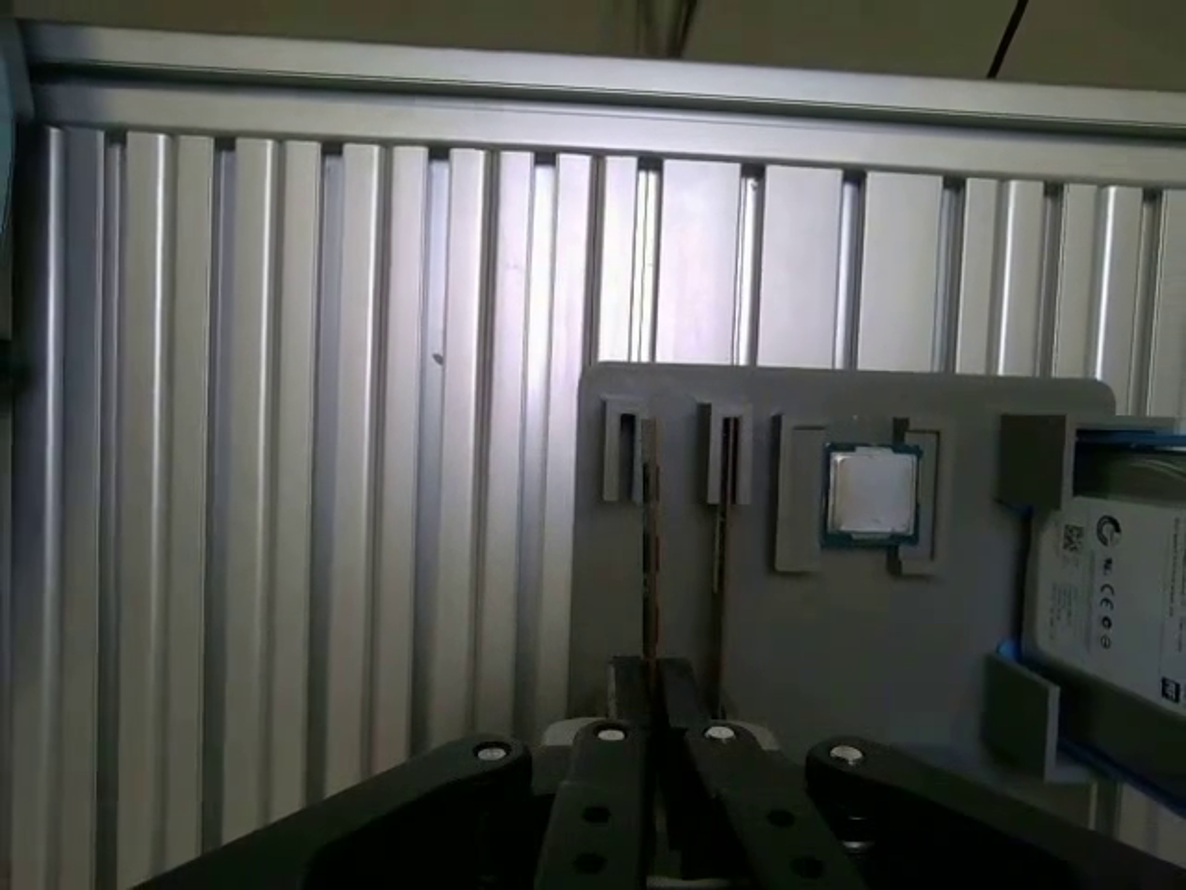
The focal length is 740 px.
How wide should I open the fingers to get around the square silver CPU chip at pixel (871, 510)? I'd estimate 3.3 cm.
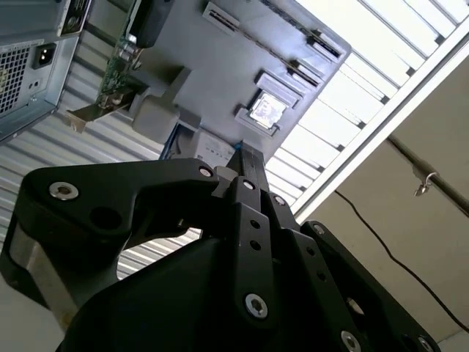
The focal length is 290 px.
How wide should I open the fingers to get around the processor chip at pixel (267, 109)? I'd estimate 3.6 cm.
